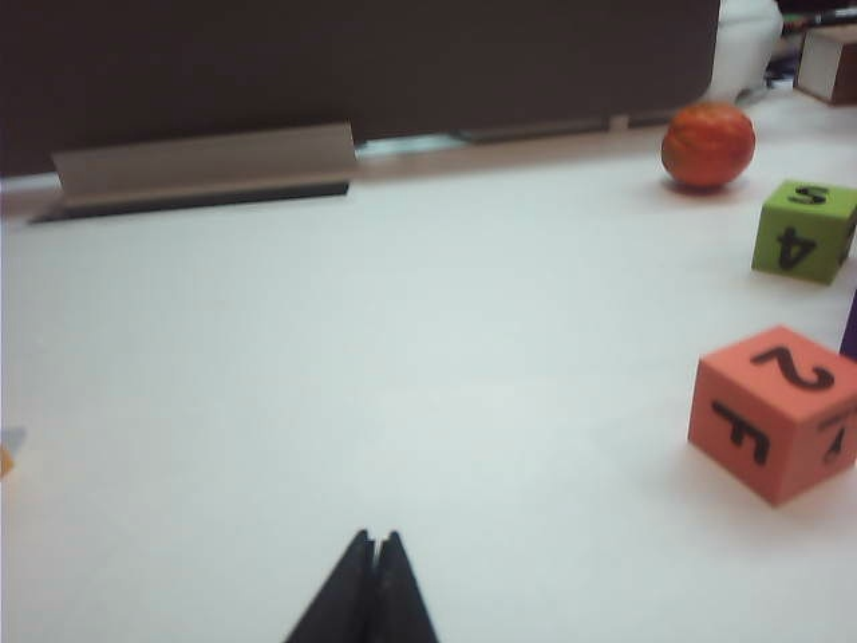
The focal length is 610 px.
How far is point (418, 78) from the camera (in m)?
0.702
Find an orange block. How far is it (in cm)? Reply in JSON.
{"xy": [774, 395], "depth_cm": 24.7}
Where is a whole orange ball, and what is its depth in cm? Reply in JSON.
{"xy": [710, 141], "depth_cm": 52.1}
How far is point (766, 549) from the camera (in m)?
0.246
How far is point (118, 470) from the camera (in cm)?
32.7
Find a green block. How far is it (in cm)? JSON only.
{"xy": [808, 220], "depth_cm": 39.1}
